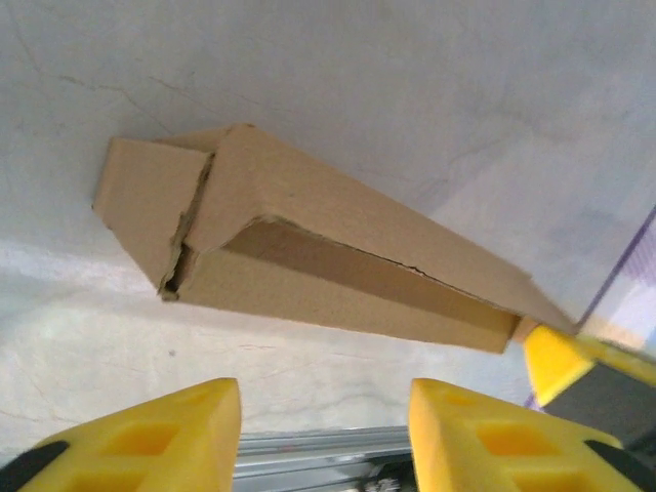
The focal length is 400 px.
### How far is the paper box seen at 308,256 from me, looking through this camera? A rough figure will do.
The estimated depth of the paper box seen at 308,256 from the camera is 12 cm.

### Give the depth of point 278,374 relative to the camera. A rough figure will do.
The distance from the camera to point 278,374 is 35 cm.

### how far away is point 475,334 from the camera in this shot
A rough figure will do.
The camera's distance to point 475,334 comes out to 20 cm.

### What distance is point 538,262 from the camera at? A rough figure will do.
The range from the camera to point 538,262 is 51 cm.

### Is point 290,154 less than 20 cm out from the lens? (yes/no)
Yes

### What's the depth of point 74,54 in this frame? A rough figure will do.
Point 74,54 sits 19 cm from the camera.

### What's the distance from my viewpoint to point 331,408? A rough figure will do.
Looking through the camera, point 331,408 is about 41 cm away.

